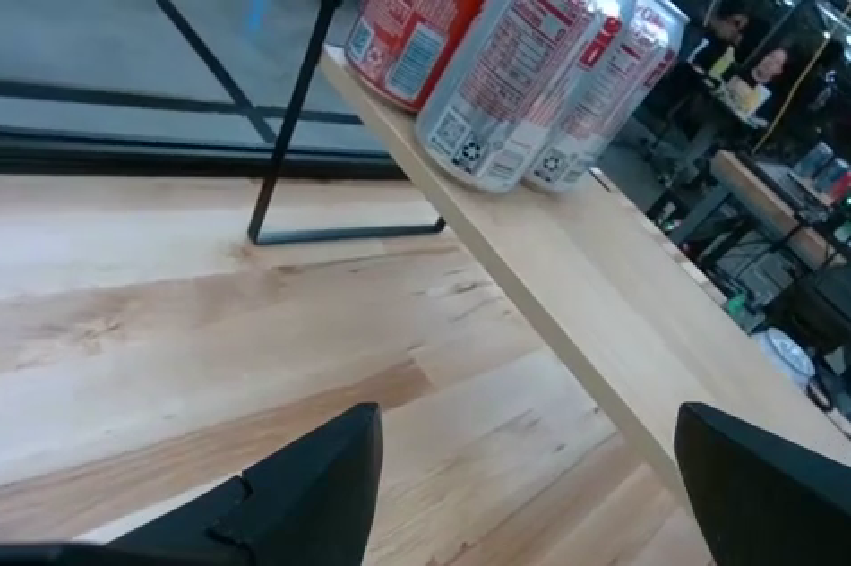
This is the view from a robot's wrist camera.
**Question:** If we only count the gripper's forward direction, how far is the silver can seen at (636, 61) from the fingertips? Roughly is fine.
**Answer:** approx. 9 in

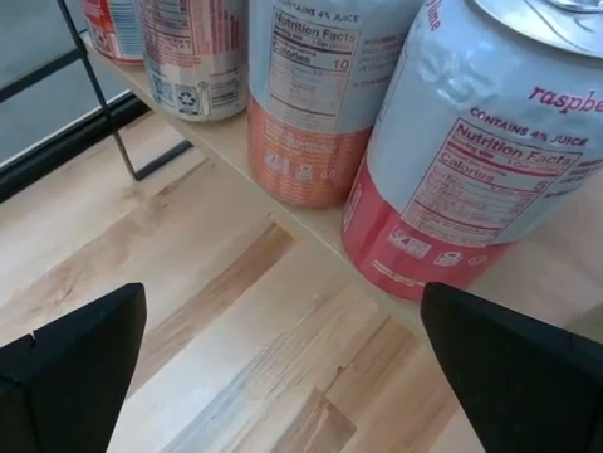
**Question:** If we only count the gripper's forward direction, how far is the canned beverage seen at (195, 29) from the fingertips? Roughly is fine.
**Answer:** approx. 4 in

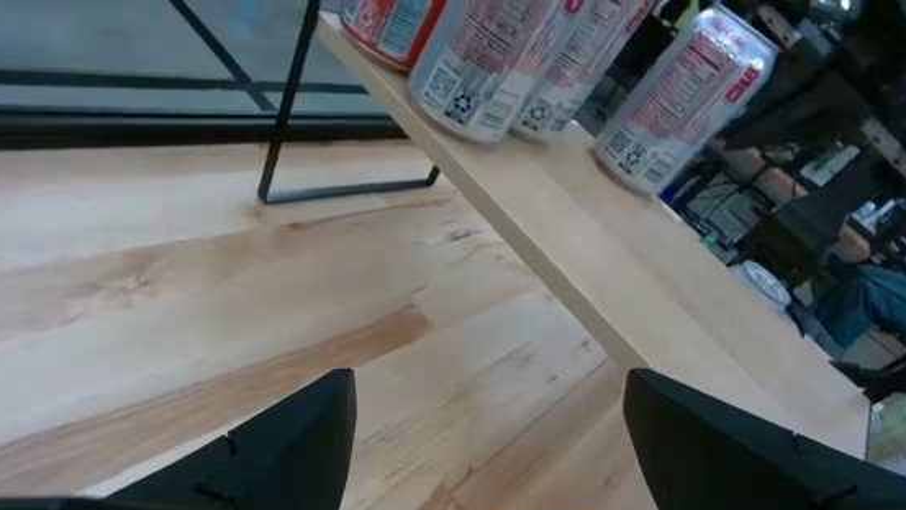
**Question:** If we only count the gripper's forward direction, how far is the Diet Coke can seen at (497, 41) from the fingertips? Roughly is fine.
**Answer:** approx. 8 in

